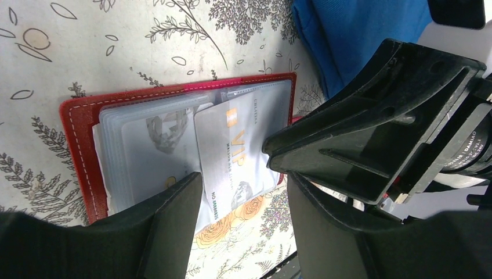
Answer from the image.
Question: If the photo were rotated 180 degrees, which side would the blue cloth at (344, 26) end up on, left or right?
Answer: left

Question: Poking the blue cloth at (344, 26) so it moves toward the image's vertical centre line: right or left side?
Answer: right

